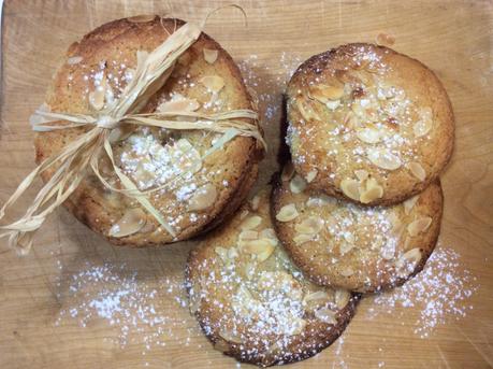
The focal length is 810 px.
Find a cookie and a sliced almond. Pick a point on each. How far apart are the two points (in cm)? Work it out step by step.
Cookie: pixel (154, 145), depth ≈ 34.1 cm
Sliced almond: pixel (129, 223), depth ≈ 34.6 cm
Gap across the image ≈ 3.5 cm
Depth gap = 34.6 - 34.1 = 0.5 cm
Straight-line distance = √(gap across the image² + depth gap²) = √(3.5² + 0.5²) = 3.5 cm
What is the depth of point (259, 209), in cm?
39.4
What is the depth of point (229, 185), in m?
0.344
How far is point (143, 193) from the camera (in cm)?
33.3
